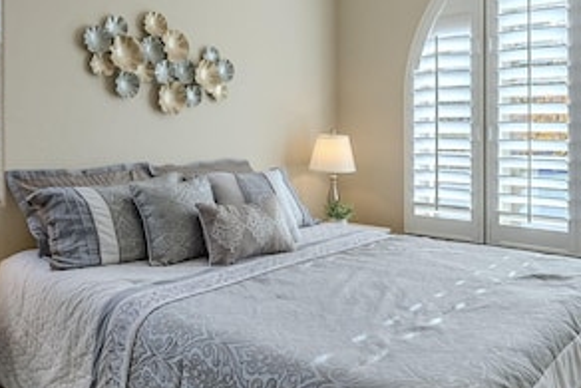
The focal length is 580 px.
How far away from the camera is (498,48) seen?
3.40 m

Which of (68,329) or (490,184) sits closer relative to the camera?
(68,329)

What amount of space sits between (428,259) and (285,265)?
616mm

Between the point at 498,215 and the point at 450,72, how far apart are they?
0.94m

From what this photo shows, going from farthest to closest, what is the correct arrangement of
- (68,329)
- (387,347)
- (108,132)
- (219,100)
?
(219,100), (108,132), (68,329), (387,347)

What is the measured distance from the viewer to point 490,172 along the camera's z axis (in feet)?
11.6

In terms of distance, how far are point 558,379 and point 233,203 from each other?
1507 mm

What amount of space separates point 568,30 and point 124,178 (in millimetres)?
2503

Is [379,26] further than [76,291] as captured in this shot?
Yes

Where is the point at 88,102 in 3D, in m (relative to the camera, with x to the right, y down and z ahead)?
(-1.02, -0.47, 2.90)

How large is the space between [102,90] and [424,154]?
2077 mm

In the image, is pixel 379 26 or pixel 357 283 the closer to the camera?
pixel 357 283

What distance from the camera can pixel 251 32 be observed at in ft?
12.1

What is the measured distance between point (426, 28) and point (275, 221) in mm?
1908

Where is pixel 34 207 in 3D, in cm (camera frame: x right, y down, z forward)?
(-107, 5, 246)

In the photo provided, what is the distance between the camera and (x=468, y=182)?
364 centimetres

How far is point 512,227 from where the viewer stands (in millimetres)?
3469

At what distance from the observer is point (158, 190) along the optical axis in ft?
8.34

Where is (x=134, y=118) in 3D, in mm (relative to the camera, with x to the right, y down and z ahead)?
(-844, -419, 3112)

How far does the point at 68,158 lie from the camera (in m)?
2.84

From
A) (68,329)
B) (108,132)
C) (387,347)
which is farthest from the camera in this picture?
(108,132)

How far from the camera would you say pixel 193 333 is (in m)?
1.67

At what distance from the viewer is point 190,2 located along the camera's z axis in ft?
10.8
